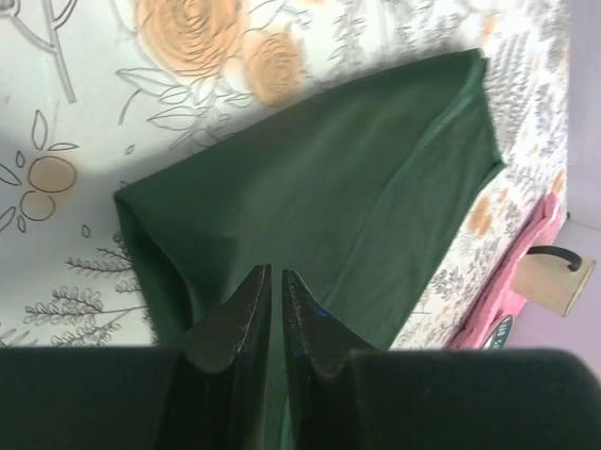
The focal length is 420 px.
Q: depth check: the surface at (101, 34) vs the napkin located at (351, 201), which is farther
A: napkin located at (351, 201)
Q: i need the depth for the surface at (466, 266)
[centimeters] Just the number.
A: 45.9
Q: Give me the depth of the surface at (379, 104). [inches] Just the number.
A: 8.0
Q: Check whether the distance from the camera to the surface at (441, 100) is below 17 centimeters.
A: no
